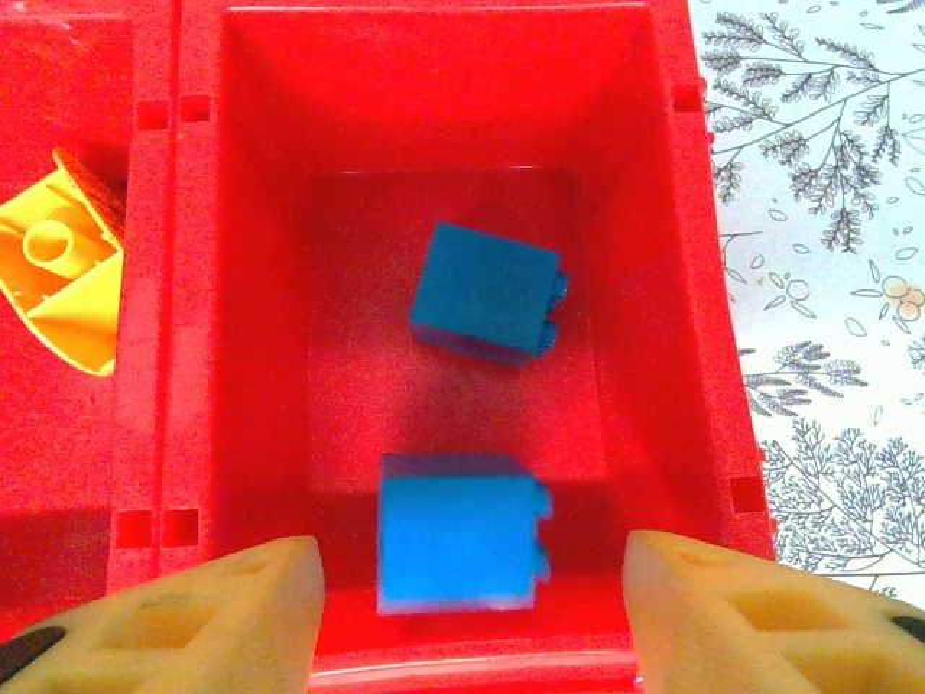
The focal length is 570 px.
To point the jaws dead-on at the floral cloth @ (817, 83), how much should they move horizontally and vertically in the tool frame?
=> Right 5.5 inches / up 2.9 inches.
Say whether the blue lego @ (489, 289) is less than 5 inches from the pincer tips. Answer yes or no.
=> Yes.
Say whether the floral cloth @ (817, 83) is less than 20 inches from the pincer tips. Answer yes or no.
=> Yes.
